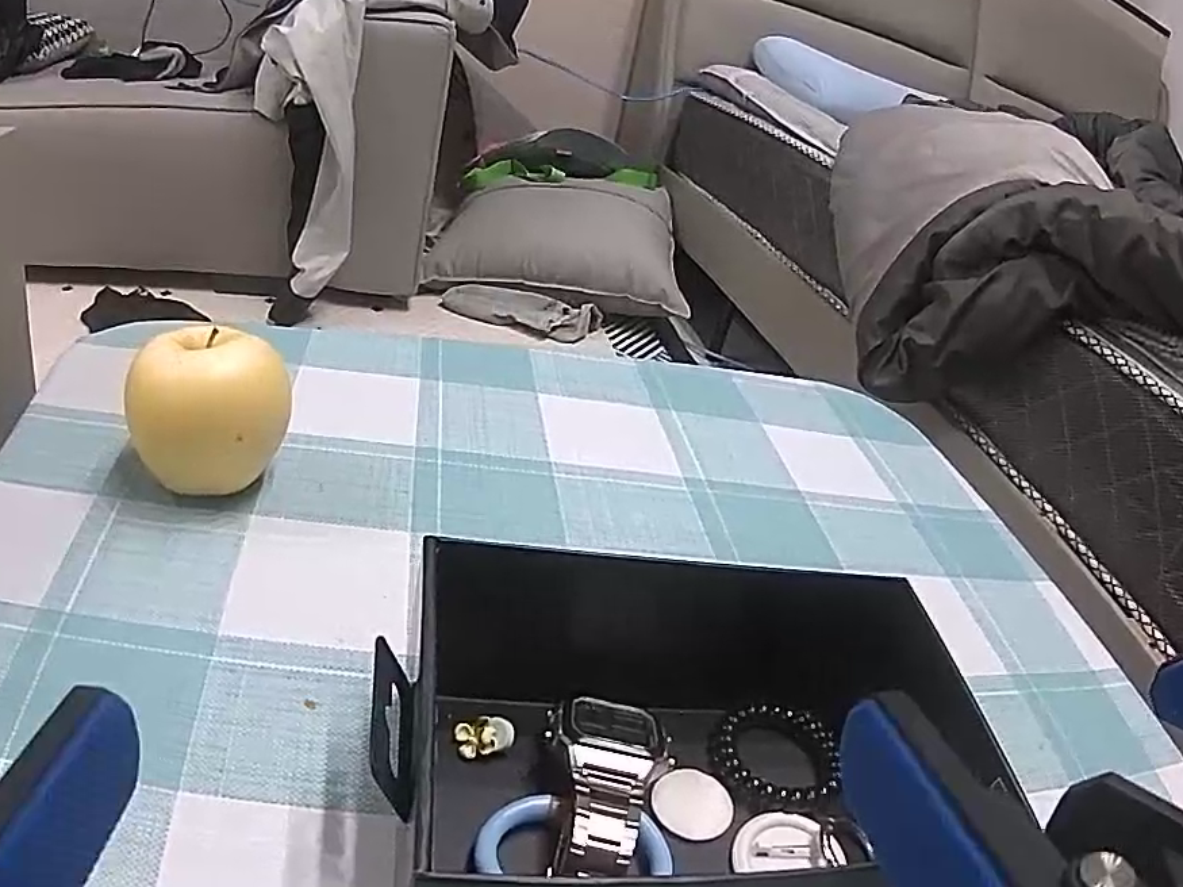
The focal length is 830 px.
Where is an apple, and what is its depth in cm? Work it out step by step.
Pixel: (208, 413)
Opposite edges: (208, 323), (208, 498)
Size in the image = 498 − 323 = 175 px
True size ≈ 7.6 cm
Distance from the camera = focal length × true size / size in the image = 830 × 7.6 / 175 = 36.0 cm
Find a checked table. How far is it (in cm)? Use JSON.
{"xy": [621, 414], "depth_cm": 49.8}
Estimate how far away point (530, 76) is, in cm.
184.0
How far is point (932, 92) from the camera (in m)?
1.773
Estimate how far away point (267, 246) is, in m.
1.320
